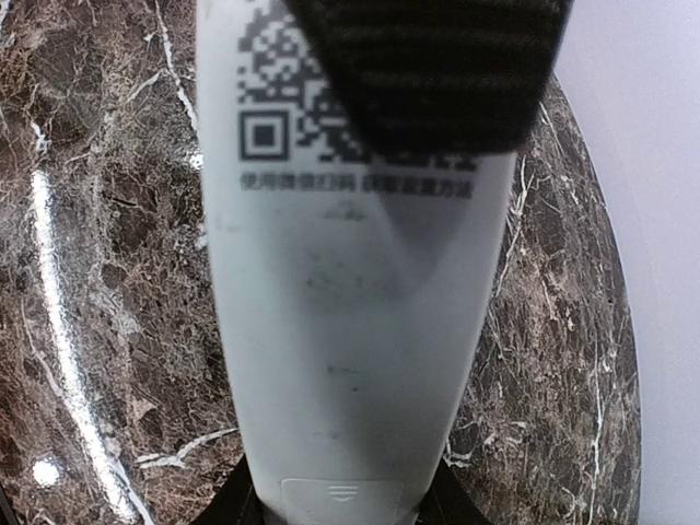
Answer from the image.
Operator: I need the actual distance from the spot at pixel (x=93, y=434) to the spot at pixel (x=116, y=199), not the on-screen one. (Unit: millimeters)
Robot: 154 mm
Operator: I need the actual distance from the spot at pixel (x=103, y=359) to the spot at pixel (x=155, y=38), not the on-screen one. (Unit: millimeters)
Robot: 244 mm
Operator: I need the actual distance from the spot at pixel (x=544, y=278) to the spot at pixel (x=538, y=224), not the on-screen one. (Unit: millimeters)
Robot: 58 mm
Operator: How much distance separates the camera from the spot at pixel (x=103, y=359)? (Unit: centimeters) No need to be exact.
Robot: 20 cm
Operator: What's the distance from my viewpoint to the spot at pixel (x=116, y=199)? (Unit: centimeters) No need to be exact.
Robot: 22 cm
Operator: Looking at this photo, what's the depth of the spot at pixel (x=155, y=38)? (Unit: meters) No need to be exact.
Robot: 0.24 m
